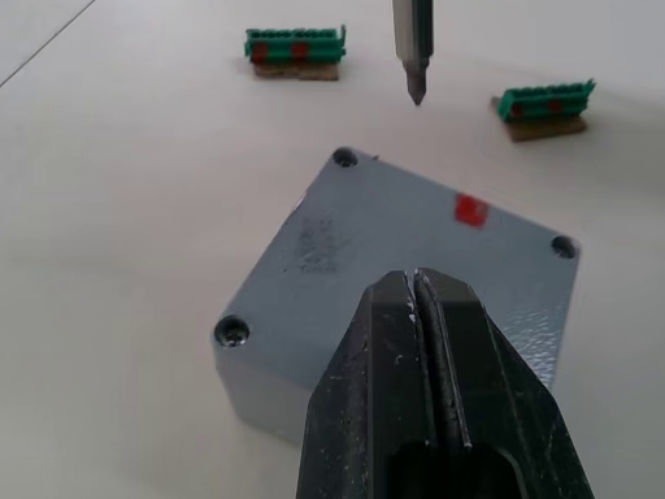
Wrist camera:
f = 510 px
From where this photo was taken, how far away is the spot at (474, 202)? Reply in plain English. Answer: I'd estimate 14.5 cm.
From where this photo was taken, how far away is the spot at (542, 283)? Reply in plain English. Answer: I'd estimate 13.3 cm.
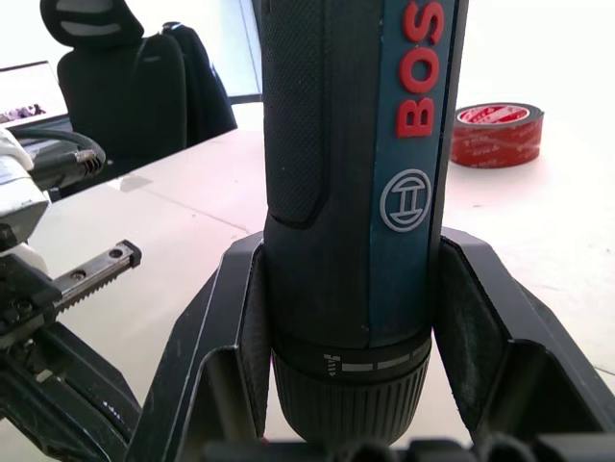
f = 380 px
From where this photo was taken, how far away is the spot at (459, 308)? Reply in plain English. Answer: I'd estimate 7.2 cm.
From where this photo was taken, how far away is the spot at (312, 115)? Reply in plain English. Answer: I'd estimate 6.4 cm.
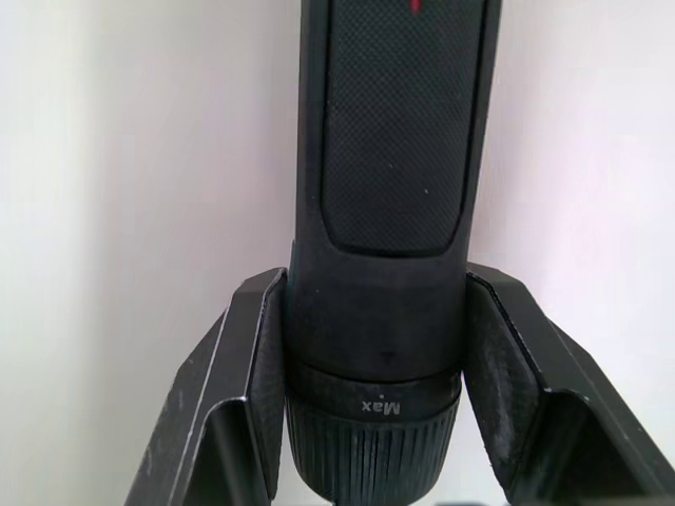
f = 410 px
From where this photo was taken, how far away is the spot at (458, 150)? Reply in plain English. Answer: I'd estimate 6.9 cm.
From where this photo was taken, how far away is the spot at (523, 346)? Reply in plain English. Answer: I'd estimate 6.4 cm.
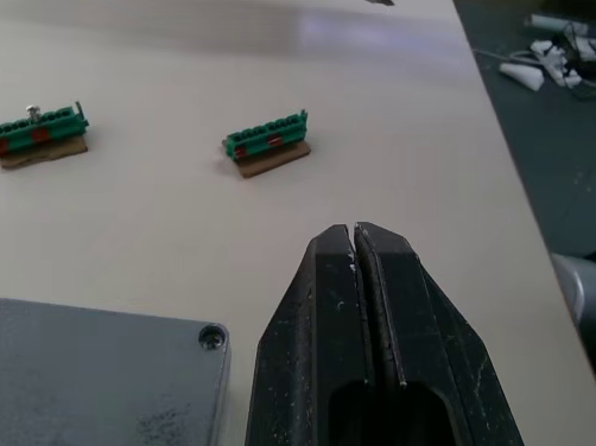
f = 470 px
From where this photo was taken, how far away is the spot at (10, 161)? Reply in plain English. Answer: I'd estimate 23.7 cm.
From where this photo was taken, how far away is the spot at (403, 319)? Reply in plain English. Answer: I'd estimate 6.5 cm.
